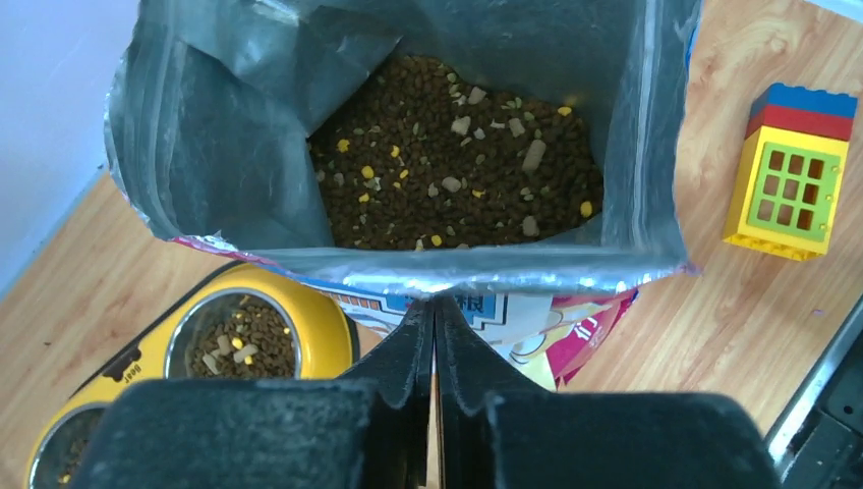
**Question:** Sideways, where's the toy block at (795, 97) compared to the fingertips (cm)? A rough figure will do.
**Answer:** 30cm right to line up with the toy block at (795, 97).

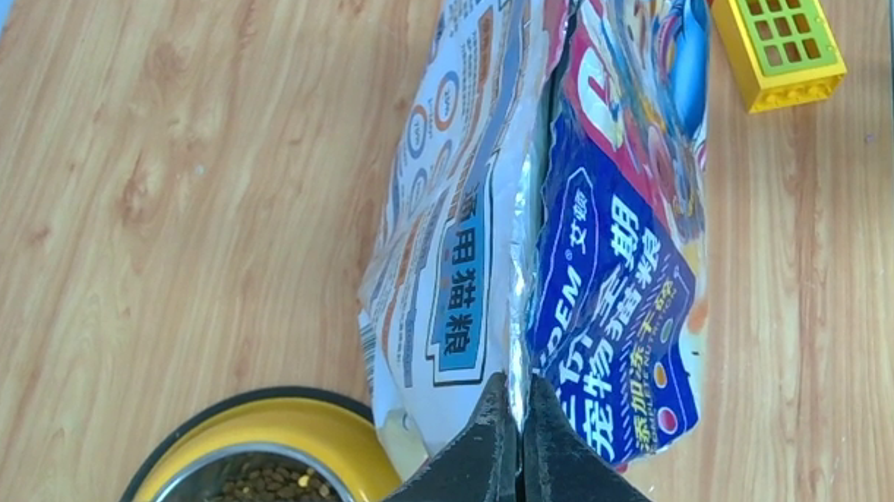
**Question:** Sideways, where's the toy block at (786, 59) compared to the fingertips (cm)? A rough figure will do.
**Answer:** 18cm right to line up with the toy block at (786, 59).

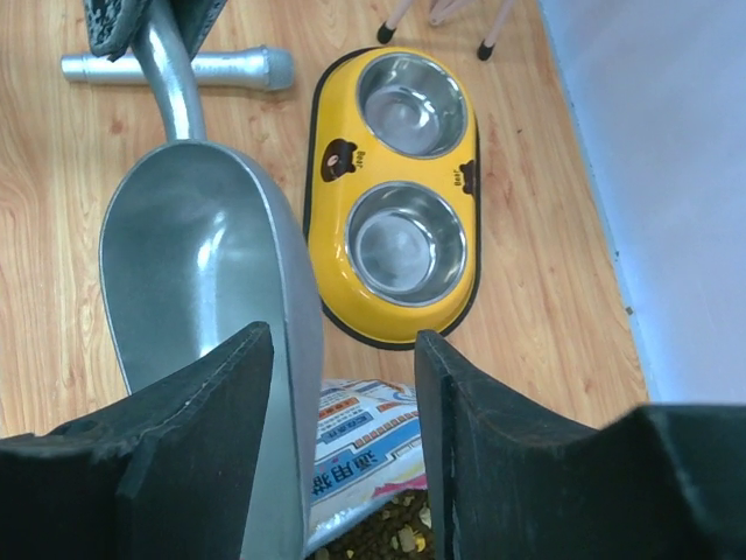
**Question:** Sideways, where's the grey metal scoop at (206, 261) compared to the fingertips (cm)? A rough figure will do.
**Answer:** 5cm left to line up with the grey metal scoop at (206, 261).

